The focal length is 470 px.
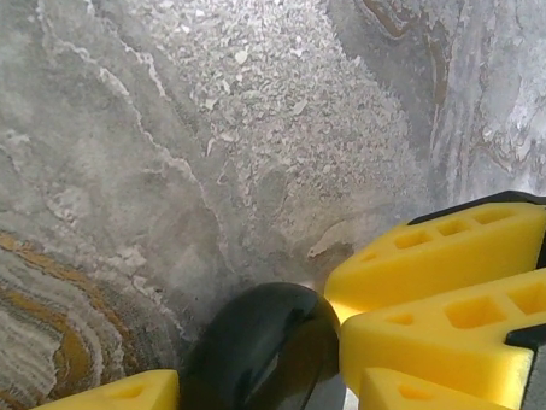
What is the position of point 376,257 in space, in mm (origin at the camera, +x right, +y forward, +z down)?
(28, 131, 14)

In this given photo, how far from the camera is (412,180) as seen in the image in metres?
0.179

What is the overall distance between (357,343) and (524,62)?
0.790 ft

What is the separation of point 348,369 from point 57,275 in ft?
0.209

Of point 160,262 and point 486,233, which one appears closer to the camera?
point 160,262

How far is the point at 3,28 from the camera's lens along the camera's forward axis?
0.068 meters

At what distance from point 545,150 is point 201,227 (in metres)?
0.314

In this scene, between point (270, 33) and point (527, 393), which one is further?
point (270, 33)

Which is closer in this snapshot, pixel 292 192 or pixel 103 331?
pixel 103 331

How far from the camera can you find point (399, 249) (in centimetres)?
13.4

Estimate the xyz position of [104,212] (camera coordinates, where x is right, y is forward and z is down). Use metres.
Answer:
(-0.030, 0.084, 0.001)

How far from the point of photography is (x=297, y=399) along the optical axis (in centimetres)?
9.4

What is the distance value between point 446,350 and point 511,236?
5.9cm

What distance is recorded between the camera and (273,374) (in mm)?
86

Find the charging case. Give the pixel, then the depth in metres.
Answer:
(263, 391), 0.083 metres

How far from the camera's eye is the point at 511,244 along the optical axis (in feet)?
0.429

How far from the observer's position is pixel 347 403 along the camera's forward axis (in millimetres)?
161

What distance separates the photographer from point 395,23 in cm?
15.6
